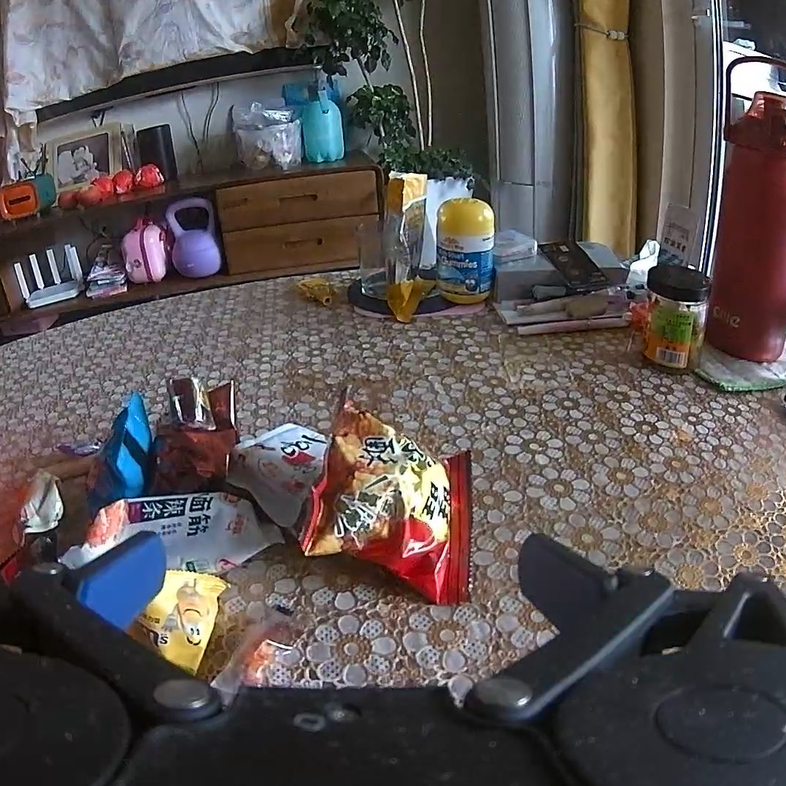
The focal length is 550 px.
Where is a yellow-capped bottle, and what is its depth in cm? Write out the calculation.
Location: (465, 253)
Edges: (436, 250), (494, 250)
Span in pixels = 494 - 436 = 58 px
Actual span ≈ 6.0 cm
Distance from the camera = focal length * actual span / span in pixels = 550 * 6.0 / 58 = 56.9 cm
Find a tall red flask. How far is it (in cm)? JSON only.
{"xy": [759, 235], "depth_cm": 37.6}
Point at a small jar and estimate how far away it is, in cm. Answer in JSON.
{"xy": [674, 319], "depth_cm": 40.1}
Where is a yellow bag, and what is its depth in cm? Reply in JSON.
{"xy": [182, 617], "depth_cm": 23.9}
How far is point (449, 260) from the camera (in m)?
0.54
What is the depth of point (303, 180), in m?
1.53
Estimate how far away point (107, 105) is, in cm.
157.4
